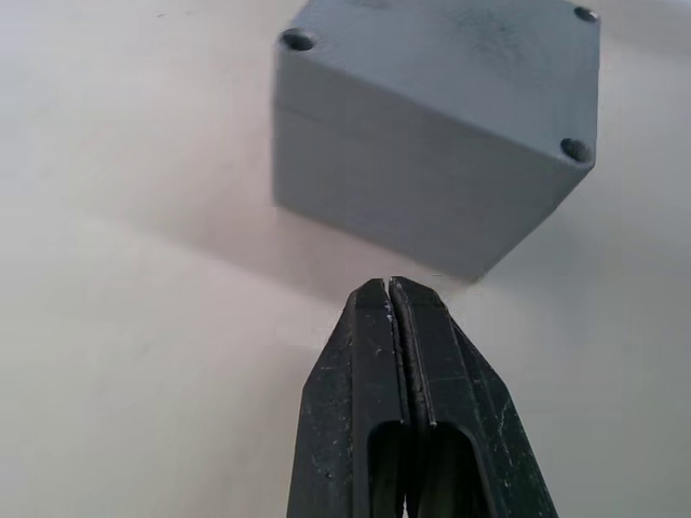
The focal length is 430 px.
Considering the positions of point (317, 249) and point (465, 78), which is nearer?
point (465, 78)

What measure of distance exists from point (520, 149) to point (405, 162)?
0.091 ft

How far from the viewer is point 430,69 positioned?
9.9 cm

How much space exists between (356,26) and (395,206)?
4.7cm

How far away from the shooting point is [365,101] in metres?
0.097

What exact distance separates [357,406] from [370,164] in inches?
2.78

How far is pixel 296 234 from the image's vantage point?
0.138 meters

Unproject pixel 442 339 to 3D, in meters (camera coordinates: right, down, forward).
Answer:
(0.015, 0.013, 0.069)

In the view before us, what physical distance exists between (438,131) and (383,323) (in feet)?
0.164

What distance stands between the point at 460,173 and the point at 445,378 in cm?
6.0

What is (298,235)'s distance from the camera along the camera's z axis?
0.138 meters

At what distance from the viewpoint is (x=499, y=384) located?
0.064 meters

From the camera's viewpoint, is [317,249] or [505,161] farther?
[317,249]

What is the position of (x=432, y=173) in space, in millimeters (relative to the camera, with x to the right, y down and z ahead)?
(22, -22, 108)

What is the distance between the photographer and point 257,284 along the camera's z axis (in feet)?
0.415

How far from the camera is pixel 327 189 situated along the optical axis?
0.125 m

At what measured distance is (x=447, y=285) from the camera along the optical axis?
0.139 metres

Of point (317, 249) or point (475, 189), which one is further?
point (317, 249)

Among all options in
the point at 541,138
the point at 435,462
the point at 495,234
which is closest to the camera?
the point at 435,462

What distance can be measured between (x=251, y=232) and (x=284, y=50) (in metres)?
0.059

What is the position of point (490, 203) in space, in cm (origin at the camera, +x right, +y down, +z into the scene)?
(3.7, -1.4, 11.0)

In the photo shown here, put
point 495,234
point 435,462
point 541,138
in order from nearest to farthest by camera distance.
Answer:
point 435,462
point 541,138
point 495,234

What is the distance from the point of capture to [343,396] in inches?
2.41
